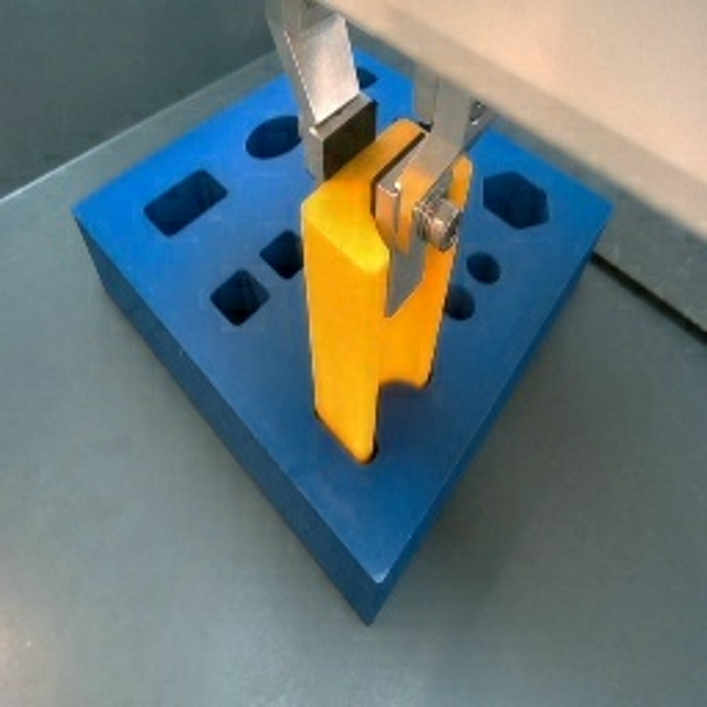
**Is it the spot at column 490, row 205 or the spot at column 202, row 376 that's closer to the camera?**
Comparing the spot at column 490, row 205 with the spot at column 202, row 376, the nearer to the camera is the spot at column 202, row 376.

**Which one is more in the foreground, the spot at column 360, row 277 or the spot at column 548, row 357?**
Between the spot at column 360, row 277 and the spot at column 548, row 357, the one closer to the camera is the spot at column 360, row 277.

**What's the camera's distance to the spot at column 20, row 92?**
The range from the camera to the spot at column 20, row 92 is 0.306 meters.

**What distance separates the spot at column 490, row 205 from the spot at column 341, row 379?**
Going straight from the spot at column 490, row 205 to the spot at column 341, row 379 covers 0.177 meters.

